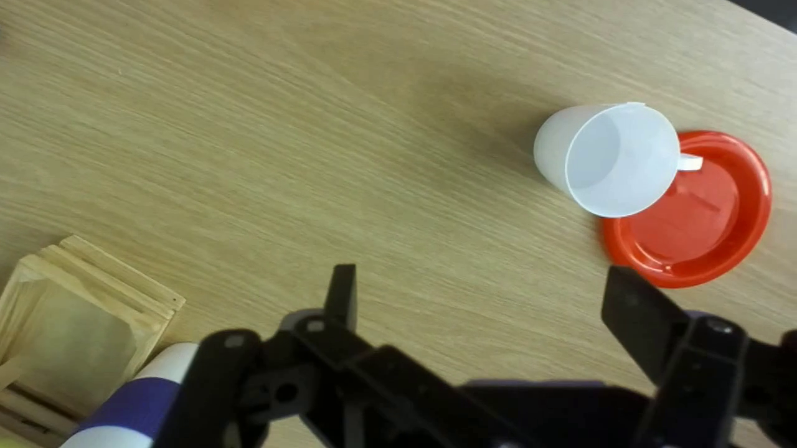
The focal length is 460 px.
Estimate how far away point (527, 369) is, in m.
0.439
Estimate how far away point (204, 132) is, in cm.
37.7
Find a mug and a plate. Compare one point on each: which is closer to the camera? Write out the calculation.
Mug: pixel (641, 162), depth ≈ 33.4 cm
Plate: pixel (756, 187), depth ≈ 37.0 cm
Compare the depths: 33.4 < 37.0
Closer: mug
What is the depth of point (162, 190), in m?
0.390
